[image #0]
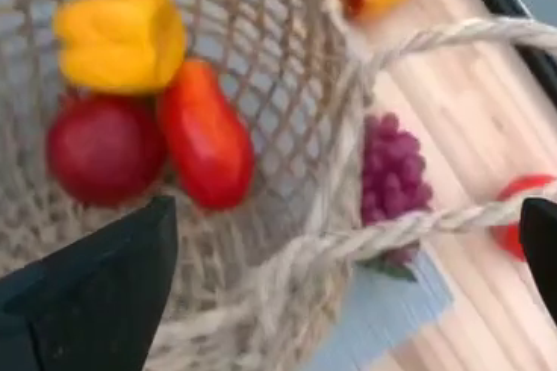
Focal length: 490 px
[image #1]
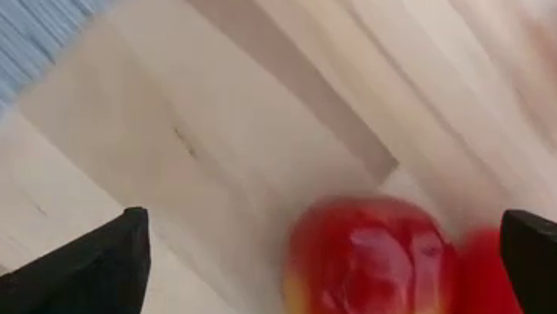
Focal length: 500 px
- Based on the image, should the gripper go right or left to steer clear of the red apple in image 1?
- left
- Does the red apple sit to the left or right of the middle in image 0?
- left
